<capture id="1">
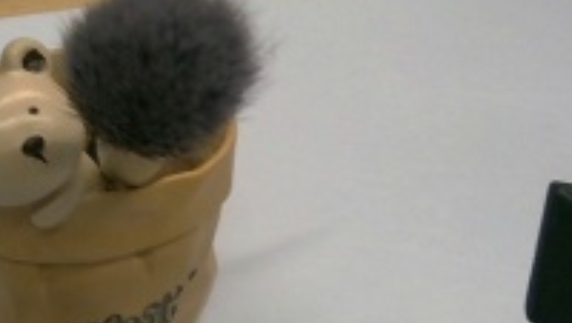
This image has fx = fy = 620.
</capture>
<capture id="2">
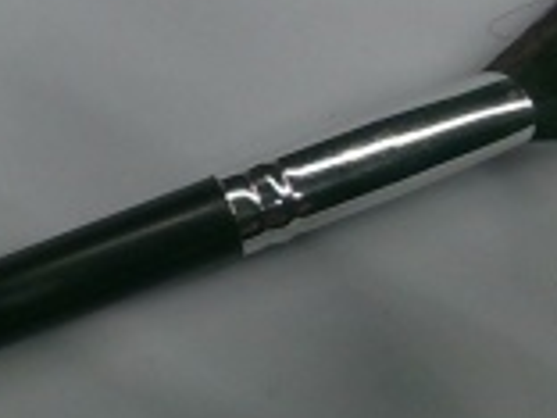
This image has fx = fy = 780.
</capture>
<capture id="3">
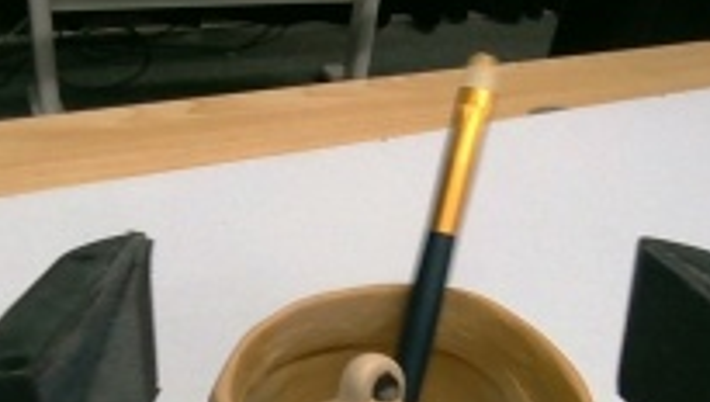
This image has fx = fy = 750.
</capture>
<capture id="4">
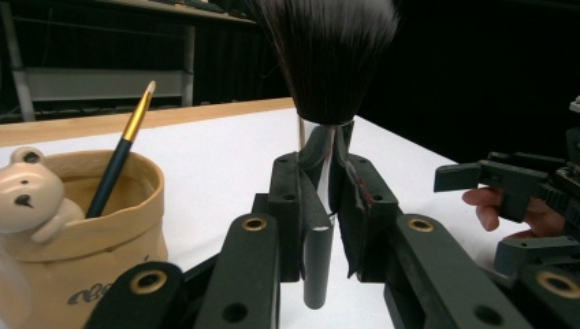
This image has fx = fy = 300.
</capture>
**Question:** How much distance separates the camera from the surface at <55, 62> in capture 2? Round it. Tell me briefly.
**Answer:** Roughly 12 cm from the viewpoint.

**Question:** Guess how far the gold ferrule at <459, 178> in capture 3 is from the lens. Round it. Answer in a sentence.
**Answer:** I'd estimate 19 cm.

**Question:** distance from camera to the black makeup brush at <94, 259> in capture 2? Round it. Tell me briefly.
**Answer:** Depth: 10 cm.

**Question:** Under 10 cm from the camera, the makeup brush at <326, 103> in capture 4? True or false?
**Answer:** true

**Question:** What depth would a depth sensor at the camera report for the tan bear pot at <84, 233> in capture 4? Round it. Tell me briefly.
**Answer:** Looks like 13 cm.

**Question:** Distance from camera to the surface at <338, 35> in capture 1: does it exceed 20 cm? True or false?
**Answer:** true

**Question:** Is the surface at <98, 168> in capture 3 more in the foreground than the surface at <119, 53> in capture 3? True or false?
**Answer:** true

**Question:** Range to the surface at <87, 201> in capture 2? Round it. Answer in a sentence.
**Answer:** The camera is 12 cm from the surface at <87, 201> in capture 2.

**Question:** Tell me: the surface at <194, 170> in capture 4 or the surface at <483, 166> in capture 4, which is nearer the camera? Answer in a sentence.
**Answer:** Pretty sure it's the surface at <483, 166> in capture 4.

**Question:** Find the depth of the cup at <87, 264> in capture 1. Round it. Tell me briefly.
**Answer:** Looks like 14 cm.

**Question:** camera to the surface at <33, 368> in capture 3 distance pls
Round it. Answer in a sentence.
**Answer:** That's 7 cm.

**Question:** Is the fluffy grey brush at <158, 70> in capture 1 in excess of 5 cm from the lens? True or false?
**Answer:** true

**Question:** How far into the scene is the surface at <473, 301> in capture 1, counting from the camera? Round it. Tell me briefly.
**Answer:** Depth: 24 cm.

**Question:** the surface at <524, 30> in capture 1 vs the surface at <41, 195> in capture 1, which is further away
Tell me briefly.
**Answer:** Farther: the surface at <524, 30> in capture 1

